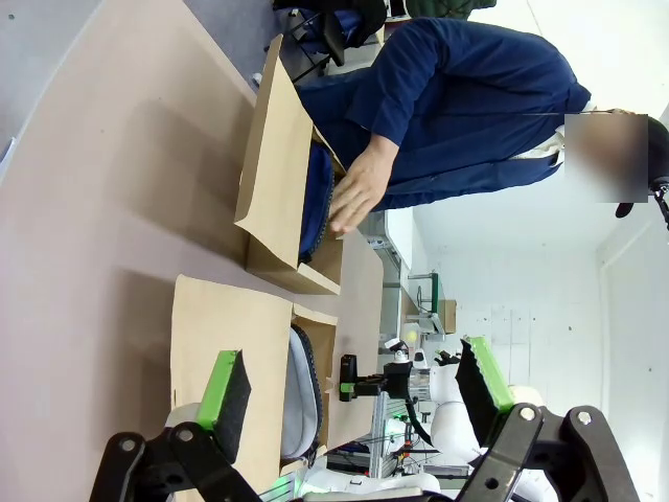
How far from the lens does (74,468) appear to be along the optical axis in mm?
257

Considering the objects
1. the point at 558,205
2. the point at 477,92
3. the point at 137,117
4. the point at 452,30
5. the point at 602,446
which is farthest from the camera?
the point at 558,205

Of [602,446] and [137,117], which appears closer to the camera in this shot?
[602,446]

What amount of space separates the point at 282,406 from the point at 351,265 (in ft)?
1.873

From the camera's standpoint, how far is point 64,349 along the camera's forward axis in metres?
0.272

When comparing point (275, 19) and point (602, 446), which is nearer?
point (602, 446)

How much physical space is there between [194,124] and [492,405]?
0.461 metres

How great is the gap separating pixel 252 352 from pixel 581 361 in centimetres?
356.4

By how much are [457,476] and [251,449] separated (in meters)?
2.279

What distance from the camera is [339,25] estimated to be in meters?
2.081

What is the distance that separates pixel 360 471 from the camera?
85.81 inches

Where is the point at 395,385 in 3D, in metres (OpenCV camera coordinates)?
(0.142, 0.297, 0.836)

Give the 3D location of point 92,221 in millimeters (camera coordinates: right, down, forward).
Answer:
(-229, -33, 308)

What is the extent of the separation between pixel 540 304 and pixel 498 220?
929 millimetres

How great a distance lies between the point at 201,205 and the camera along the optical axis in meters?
0.461

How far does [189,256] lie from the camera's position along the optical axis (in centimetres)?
44.0

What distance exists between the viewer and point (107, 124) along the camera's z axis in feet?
1.039

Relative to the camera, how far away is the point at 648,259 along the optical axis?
240.1 cm

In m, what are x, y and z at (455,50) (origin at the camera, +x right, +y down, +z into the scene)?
(0.215, -0.365, 0.582)

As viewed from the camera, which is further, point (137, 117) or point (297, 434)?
point (297, 434)

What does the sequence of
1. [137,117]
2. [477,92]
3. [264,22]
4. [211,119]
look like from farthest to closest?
[264,22], [477,92], [211,119], [137,117]

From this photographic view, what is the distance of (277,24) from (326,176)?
2.057 meters

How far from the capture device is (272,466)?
1.420ft
